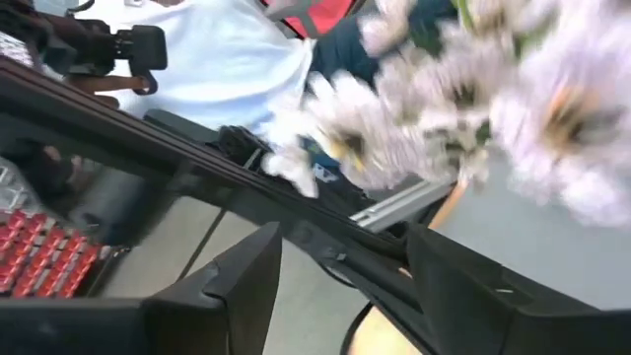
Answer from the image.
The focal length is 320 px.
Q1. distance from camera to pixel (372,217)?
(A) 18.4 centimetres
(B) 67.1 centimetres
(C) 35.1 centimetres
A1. C

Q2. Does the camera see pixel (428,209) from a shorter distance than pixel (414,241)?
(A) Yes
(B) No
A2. B

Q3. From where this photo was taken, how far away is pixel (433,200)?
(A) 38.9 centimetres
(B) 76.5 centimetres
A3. A

